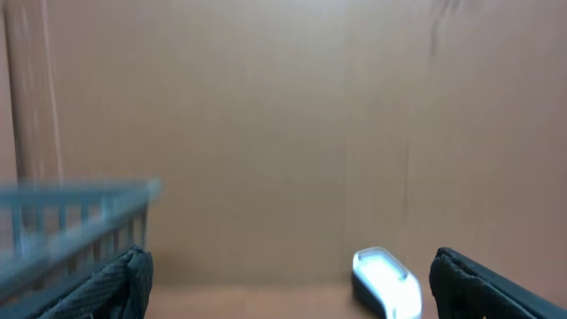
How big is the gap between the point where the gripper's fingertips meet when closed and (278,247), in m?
0.60

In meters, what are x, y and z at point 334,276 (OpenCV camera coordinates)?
(0.118, 0.273, 0.678)

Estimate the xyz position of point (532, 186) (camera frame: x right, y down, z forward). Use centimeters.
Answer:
(58.4, 6.2, 67.2)

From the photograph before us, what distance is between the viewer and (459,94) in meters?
0.64

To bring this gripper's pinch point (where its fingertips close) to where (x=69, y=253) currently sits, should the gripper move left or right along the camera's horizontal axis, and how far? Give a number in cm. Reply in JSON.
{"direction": "left", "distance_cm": 17.6}

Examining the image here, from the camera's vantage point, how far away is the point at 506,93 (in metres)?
0.64

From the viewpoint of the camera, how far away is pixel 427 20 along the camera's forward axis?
0.62m

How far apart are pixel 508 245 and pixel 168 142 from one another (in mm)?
838

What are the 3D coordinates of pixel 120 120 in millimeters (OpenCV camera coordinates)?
(-368, -88, 640)

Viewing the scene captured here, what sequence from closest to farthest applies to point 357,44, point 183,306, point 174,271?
point 183,306
point 357,44
point 174,271

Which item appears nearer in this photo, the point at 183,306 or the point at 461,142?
the point at 183,306

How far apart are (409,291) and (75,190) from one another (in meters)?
0.59

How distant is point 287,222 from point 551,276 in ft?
2.01

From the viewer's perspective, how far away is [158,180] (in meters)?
0.65

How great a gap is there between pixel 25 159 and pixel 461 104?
99.2cm

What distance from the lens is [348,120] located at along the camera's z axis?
63.8 centimetres

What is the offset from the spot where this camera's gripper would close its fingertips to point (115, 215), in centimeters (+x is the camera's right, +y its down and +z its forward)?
(-17.3, 2.3, 19.9)

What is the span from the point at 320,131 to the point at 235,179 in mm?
218

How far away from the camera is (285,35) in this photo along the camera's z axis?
621mm

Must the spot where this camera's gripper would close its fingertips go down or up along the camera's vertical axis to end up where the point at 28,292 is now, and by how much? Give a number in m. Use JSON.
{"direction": "down", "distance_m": 0.059}

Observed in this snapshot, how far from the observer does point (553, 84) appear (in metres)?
0.64

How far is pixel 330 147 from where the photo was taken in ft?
2.11

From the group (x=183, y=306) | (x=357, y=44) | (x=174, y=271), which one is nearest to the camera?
(x=183, y=306)

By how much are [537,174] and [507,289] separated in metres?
0.81

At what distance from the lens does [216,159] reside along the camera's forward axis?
643mm
